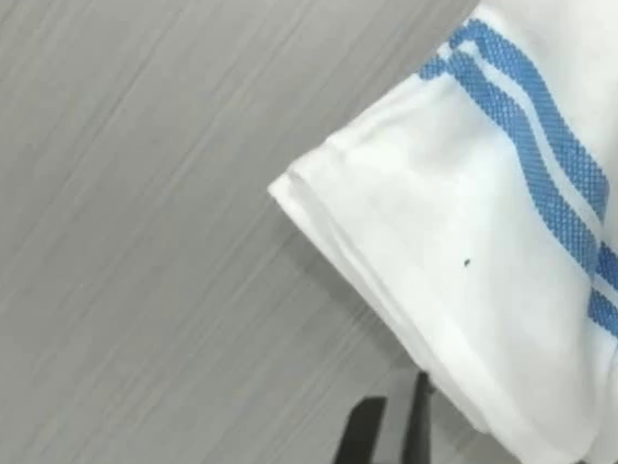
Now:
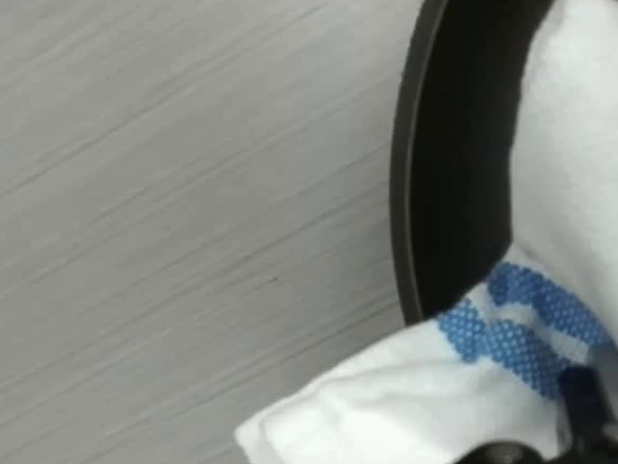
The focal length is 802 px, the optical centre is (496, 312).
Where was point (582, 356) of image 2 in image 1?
moved
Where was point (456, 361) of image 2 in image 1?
moved
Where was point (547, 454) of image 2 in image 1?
moved
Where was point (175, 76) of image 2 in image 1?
out of view
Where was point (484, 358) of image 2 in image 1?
moved
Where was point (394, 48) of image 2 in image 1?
out of view
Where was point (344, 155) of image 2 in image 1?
out of view
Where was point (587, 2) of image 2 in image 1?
out of view
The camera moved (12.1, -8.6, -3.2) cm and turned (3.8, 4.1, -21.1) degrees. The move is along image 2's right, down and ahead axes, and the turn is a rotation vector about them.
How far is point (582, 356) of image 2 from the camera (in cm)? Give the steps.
Match in image 1: it moved, so can't triangulate
Depth ≈ 17.1 cm
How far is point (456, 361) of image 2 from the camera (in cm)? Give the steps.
Match in image 1: it moved, so can't triangulate
Depth ≈ 18.7 cm
